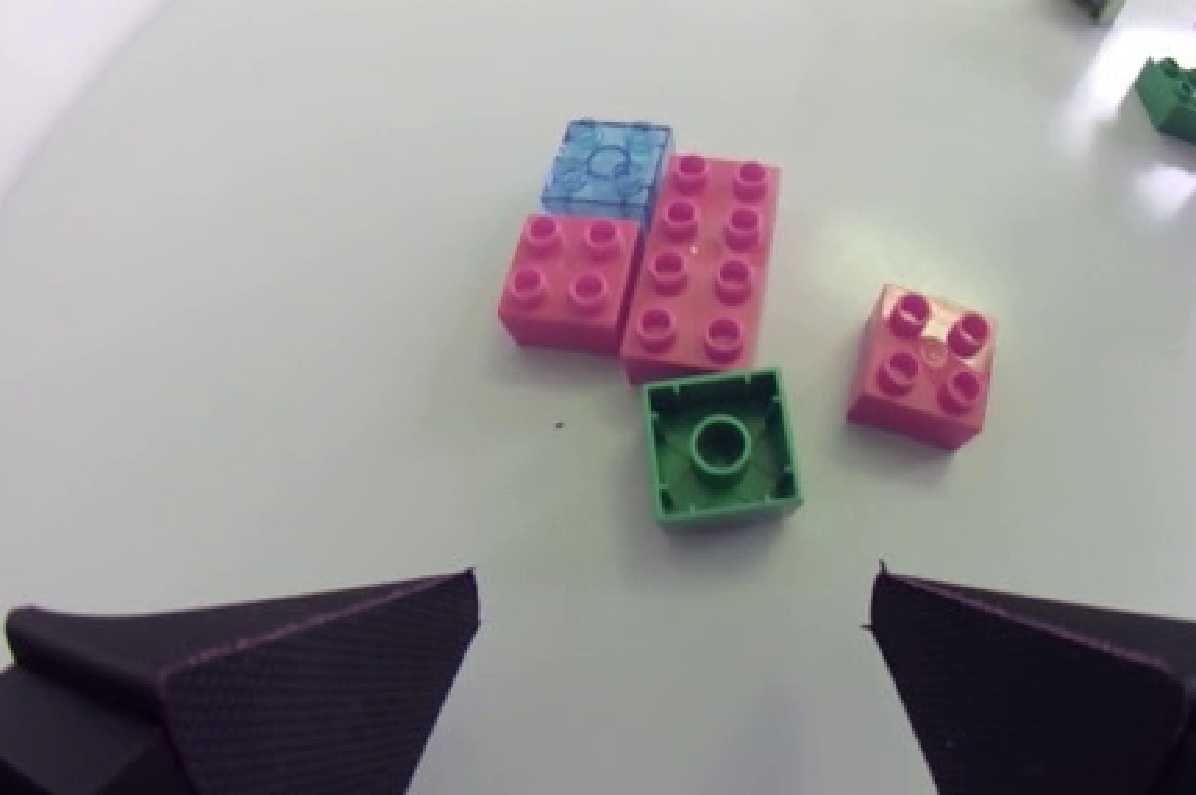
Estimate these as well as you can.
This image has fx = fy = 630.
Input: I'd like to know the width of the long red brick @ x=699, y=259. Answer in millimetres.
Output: 30 mm
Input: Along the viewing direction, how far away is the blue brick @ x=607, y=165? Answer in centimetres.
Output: 16.6 cm
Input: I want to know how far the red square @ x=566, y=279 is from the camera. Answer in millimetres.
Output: 154 mm
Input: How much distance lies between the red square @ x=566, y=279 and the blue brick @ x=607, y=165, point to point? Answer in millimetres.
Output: 39 mm
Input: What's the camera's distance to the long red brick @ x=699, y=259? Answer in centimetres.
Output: 15.3 cm
